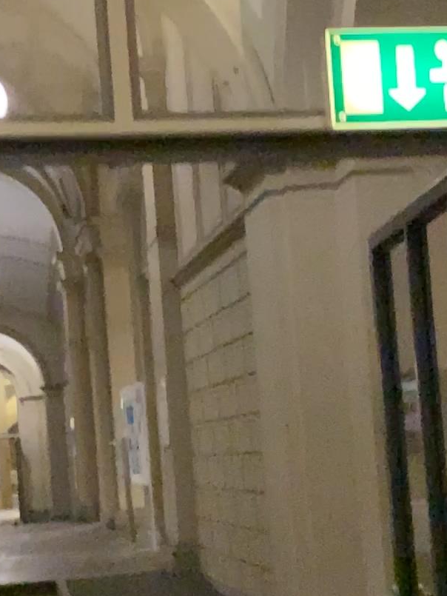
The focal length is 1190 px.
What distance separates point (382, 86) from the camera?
2.53m

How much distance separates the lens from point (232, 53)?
255cm

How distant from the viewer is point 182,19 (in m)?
2.55

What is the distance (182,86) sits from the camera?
2.52 m
